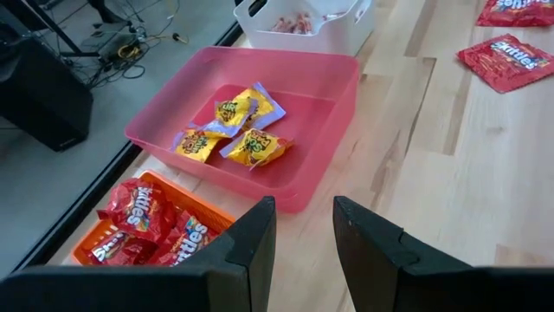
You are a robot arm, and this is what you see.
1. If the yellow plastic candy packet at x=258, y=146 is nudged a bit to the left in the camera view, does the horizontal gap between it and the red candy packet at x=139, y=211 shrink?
yes
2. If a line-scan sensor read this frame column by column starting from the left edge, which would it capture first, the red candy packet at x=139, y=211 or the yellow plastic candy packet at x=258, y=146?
the red candy packet
